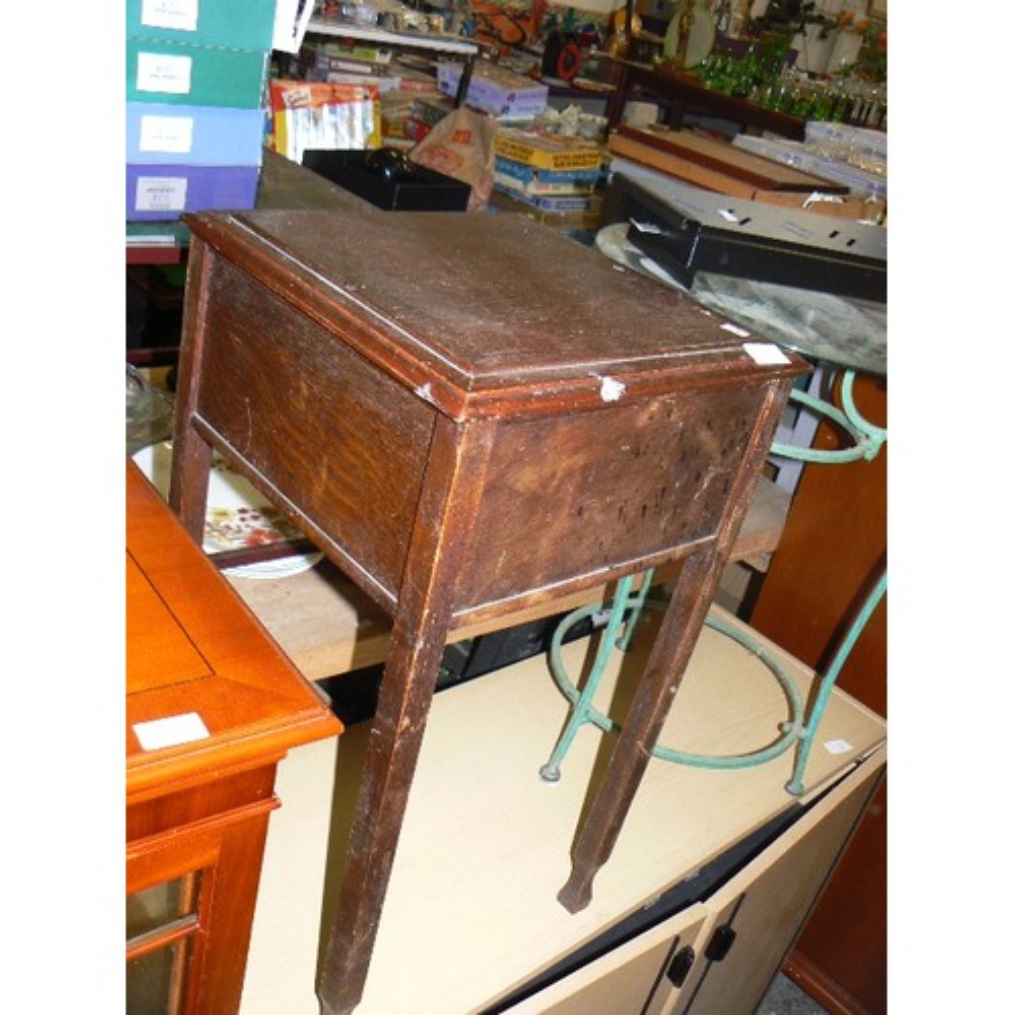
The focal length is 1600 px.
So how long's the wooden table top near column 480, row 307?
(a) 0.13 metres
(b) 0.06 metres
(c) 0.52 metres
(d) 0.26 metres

c

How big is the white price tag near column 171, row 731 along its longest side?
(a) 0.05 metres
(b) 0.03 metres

a

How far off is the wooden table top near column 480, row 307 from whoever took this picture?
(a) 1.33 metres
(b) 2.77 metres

a

